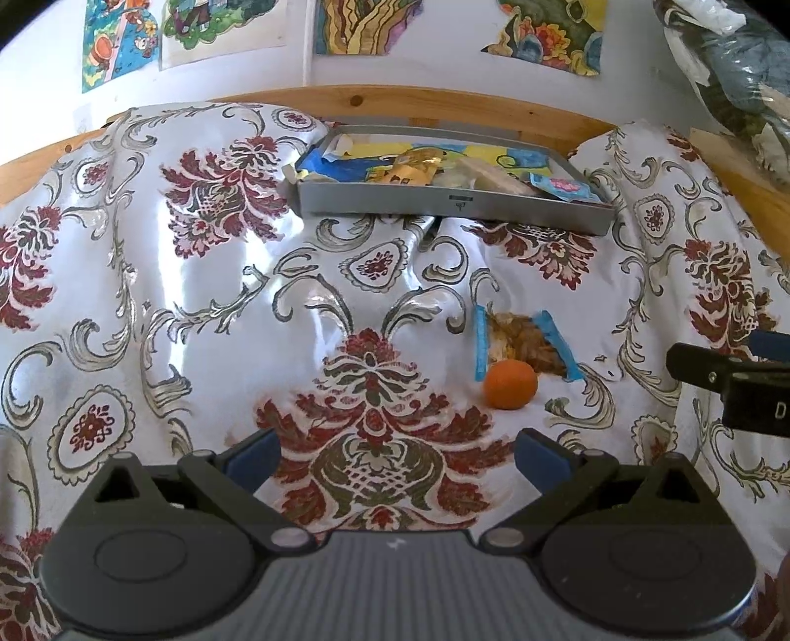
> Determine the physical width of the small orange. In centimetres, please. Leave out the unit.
3.8
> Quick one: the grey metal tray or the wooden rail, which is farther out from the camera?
wooden rail
